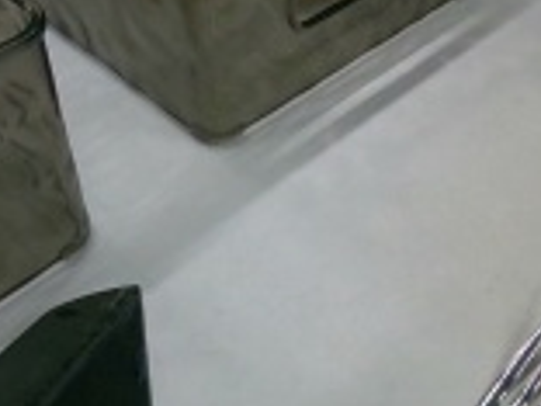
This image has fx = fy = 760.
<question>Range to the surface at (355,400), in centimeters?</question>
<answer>19.9 centimeters.</answer>
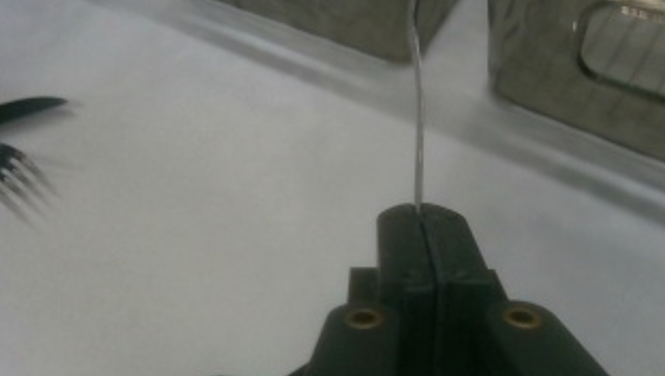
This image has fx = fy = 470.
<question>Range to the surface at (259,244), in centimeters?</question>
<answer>18.8 centimeters.</answer>
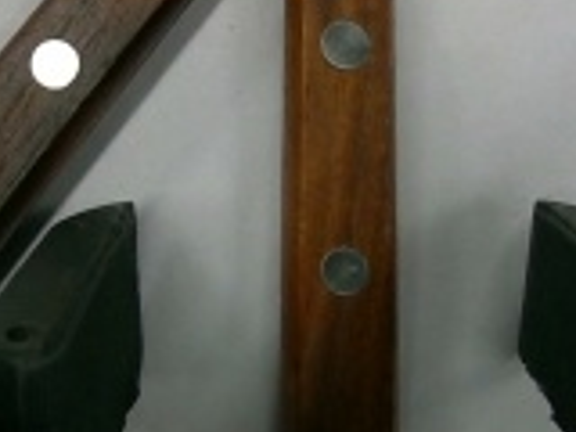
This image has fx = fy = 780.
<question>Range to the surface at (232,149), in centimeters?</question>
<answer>10.5 centimeters.</answer>
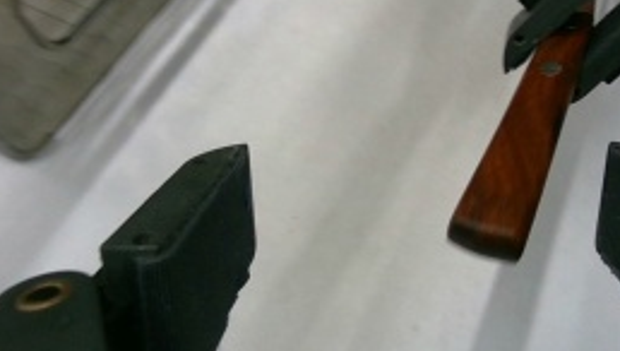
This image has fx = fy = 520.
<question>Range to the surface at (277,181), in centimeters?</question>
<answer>20.6 centimeters.</answer>
